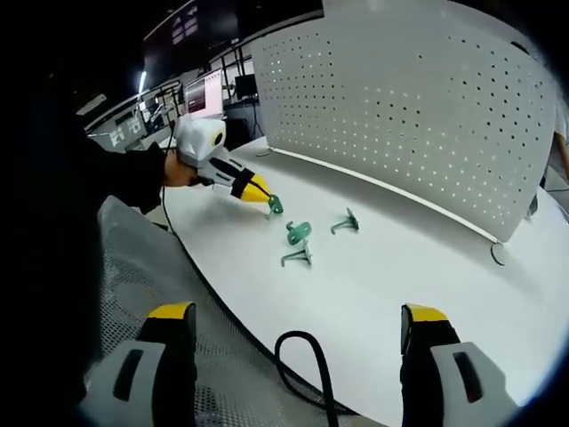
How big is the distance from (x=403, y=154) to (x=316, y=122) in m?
0.22

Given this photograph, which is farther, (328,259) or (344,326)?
(328,259)

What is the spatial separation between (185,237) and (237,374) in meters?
0.28

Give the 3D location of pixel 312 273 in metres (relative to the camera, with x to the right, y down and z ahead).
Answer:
(0.023, 0.076, 0.249)

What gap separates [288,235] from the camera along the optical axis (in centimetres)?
28.5

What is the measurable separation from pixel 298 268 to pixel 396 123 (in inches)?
11.97

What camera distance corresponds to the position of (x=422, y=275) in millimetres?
216

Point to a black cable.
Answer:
[307,360]

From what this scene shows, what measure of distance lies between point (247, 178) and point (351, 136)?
9.29 inches

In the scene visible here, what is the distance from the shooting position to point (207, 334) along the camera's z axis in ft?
0.58

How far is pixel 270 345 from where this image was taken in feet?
0.59

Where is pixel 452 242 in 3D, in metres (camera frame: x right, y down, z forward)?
(0.275, 0.043, 0.243)

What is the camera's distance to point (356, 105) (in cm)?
31.0

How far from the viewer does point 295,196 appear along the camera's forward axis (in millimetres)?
386

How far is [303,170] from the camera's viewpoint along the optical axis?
0.46 meters

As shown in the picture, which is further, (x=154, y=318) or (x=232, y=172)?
(x=232, y=172)

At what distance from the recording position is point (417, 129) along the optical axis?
252 millimetres

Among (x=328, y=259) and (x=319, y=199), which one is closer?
(x=328, y=259)
